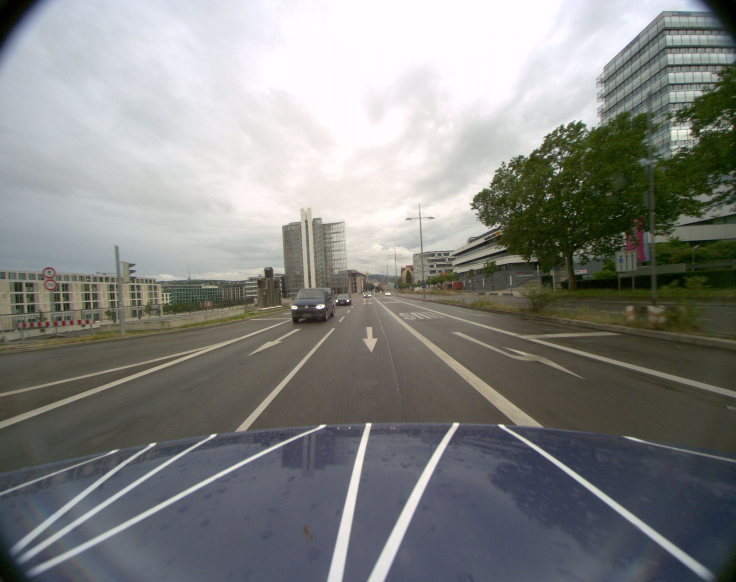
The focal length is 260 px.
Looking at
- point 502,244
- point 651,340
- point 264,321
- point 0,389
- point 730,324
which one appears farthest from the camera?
point 502,244

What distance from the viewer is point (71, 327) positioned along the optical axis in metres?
13.4

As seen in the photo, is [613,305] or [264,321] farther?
[613,305]

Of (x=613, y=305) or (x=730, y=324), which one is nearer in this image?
(x=730, y=324)

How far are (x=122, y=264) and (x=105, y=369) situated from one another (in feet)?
23.0

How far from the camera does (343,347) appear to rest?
26.4 feet

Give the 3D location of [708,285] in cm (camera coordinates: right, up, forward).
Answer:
(2684, 64, 2045)

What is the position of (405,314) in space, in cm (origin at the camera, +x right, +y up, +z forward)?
(301, -171, 2131)

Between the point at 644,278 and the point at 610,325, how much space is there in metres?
25.7

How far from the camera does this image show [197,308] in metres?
27.5

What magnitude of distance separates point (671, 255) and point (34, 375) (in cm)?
5018

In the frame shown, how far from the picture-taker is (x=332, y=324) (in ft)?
45.9

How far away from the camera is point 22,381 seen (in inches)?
227

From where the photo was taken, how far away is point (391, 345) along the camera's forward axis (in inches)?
366

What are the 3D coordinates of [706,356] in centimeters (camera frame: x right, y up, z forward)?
(757, -141, 581)

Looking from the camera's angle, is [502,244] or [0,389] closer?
[0,389]

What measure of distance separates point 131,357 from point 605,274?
163 ft

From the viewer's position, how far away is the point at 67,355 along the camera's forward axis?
8804mm

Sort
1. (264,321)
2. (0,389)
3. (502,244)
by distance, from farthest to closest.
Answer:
(502,244)
(264,321)
(0,389)

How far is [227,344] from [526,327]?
12854 mm

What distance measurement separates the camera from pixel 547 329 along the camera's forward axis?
35.7 feet

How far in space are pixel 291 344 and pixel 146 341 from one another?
7006 millimetres

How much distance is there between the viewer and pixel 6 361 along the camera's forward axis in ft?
27.3
